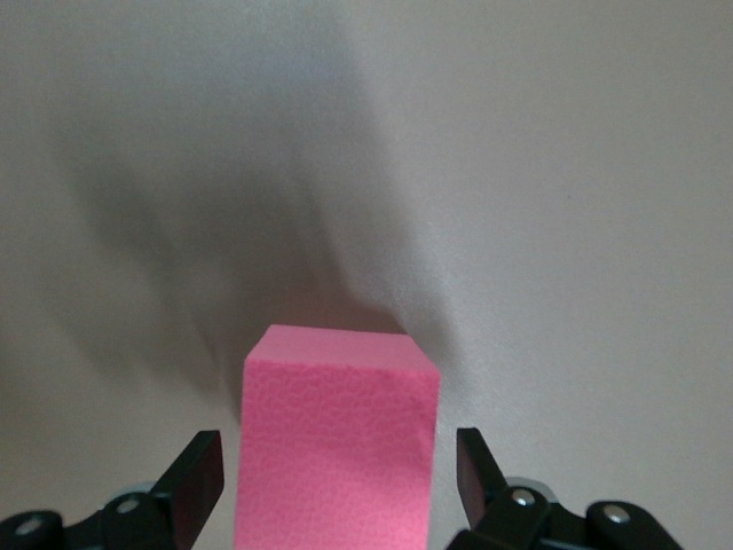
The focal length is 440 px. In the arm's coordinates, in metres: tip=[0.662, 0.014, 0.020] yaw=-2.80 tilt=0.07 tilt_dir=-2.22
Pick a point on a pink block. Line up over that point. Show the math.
Pink block: pixel (339, 403)
Going straight down, the gripper lands at: (340, 438)
Error right in the picture ≈ 0.001 m
Error up in the picture ≈ 0.025 m
Picture right, in the arm's axes = (cos(yaw), sin(yaw)) = (cos(-2.80), sin(-2.80)) = (-0.942, -0.335)
Picture up, in the arm's axes = (-sin(yaw), cos(yaw)) = (0.335, -0.942)
Move = error right × picture right + error up × picture up = 0.001 × (-0.942, -0.335) + 0.025 × (0.335, -0.942) = (0.007, -0.024) m
New position = tip + move = (0.662, 0.014) + (0.007, -0.024) = (0.669, -0.010) m
Distance to move = √(0.007² + (-0.024)²) = 0.025 m
Already lined up (within 0.02 m)? 0.025 ≥ 0.02, so no
